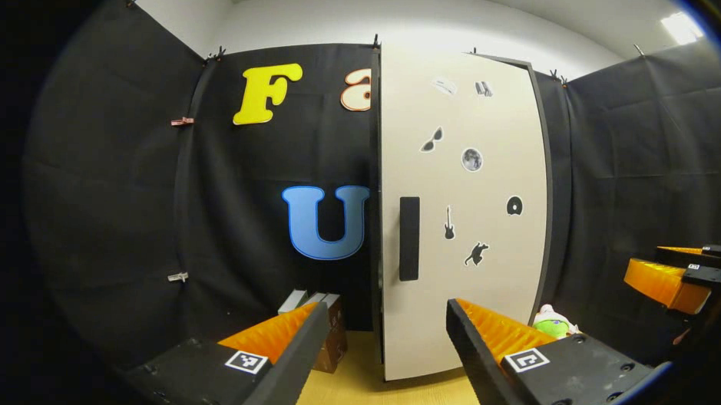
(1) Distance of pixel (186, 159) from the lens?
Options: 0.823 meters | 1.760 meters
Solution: 0.823 meters
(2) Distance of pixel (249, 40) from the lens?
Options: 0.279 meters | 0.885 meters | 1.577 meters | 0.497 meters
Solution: 0.885 meters
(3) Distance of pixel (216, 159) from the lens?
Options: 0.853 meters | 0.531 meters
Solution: 0.853 meters
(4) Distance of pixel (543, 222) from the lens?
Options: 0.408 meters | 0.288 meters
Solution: 0.408 meters
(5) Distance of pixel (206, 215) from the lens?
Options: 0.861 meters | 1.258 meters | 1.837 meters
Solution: 0.861 meters
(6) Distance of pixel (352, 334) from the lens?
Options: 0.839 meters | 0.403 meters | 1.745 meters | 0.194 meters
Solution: 0.839 meters
